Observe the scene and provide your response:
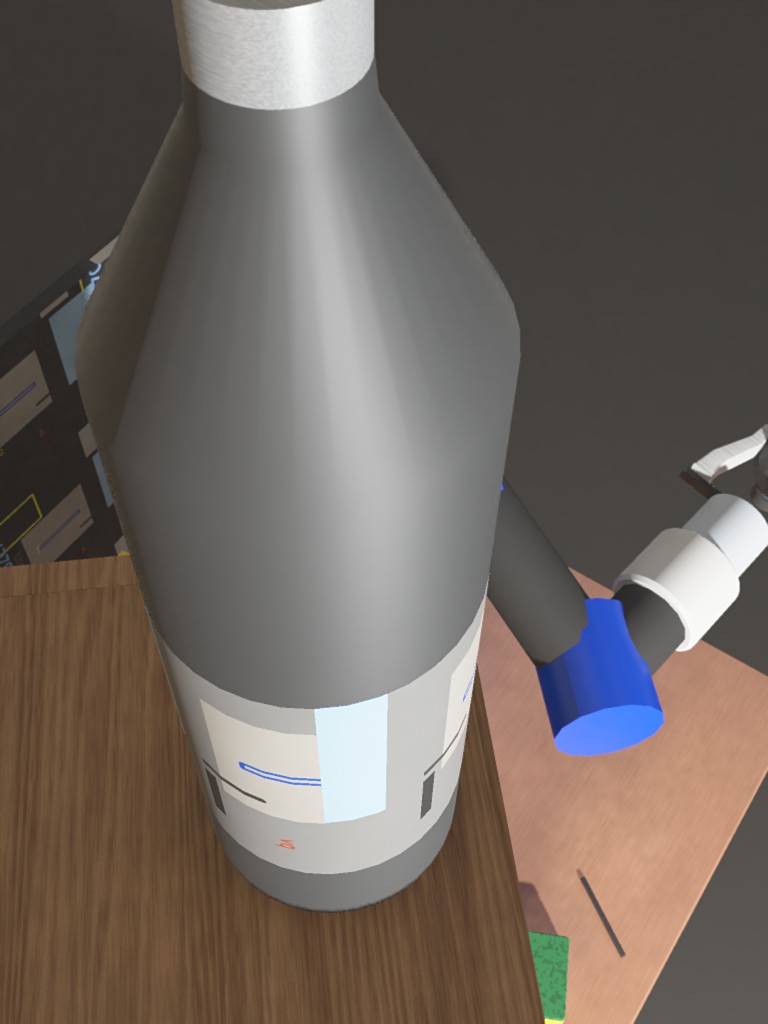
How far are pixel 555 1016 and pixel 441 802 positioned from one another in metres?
0.655

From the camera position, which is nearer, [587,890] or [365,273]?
[365,273]

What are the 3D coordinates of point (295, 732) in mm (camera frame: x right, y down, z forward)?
(-21, 53, 283)

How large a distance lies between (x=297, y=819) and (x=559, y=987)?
0.702 metres

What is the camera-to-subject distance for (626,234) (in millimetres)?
2760

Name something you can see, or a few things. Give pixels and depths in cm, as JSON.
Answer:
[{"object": "bottle", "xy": [305, 448], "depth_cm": 20.4}]

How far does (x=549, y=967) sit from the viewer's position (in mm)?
955

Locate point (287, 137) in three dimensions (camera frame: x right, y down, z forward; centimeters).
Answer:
(-1.5, -5.7, 17.9)

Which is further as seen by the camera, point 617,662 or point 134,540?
point 617,662

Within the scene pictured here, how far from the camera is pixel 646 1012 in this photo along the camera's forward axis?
176.6cm

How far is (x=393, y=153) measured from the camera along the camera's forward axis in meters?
0.193

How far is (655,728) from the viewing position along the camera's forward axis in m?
0.834

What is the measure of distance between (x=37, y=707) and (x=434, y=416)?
28.5 cm

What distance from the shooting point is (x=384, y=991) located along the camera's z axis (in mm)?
384

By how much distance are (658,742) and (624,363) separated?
5.061 feet

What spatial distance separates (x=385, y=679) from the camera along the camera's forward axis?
269mm

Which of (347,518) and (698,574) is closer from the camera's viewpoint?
(347,518)

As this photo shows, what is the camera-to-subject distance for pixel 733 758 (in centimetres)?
109.1
